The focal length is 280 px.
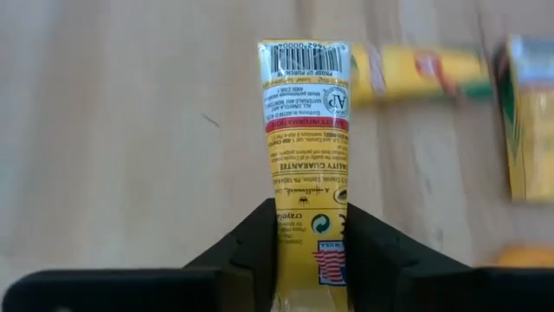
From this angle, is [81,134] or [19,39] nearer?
[81,134]

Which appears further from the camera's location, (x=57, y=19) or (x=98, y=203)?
(x=57, y=19)

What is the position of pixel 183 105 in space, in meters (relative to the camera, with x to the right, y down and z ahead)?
(-0.064, -0.036, 0.186)

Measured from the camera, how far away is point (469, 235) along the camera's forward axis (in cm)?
15.5

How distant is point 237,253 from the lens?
2.49 inches

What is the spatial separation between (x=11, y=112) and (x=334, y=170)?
23.6 cm

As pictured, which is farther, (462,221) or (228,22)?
(228,22)

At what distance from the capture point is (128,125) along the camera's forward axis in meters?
0.186

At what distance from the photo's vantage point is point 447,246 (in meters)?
0.155

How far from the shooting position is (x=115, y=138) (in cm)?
18.5

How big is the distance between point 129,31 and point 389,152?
199 mm

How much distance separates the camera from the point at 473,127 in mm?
167

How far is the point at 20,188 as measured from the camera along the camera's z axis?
0.182 metres

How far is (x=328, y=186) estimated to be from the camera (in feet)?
0.270

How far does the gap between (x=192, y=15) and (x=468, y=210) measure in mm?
220

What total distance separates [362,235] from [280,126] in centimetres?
3.9

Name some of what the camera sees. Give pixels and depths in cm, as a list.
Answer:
- yellow-orange packet (305, 130): 8.2 cm
- barcode (305, 59): 8.4 cm

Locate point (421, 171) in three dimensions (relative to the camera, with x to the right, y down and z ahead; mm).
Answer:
(84, 7, 164)
